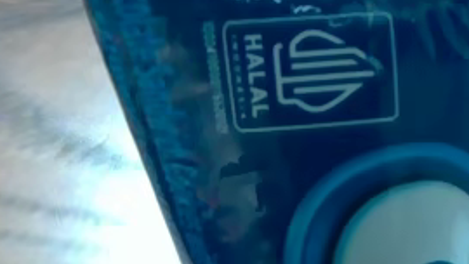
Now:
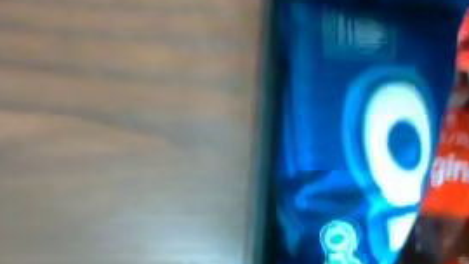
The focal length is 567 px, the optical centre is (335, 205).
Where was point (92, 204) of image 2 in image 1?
out of view
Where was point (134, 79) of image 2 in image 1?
out of view
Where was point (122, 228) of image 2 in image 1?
out of view
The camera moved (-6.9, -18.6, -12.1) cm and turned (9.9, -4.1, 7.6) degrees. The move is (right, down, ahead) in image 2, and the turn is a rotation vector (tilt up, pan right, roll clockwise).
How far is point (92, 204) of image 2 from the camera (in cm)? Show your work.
Same point in image 1: out of view, so can't triangulate
Depth ≈ 21.9 cm
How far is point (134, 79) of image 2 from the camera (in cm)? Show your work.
Same point in image 1: out of view, so can't triangulate
Depth ≈ 20.6 cm
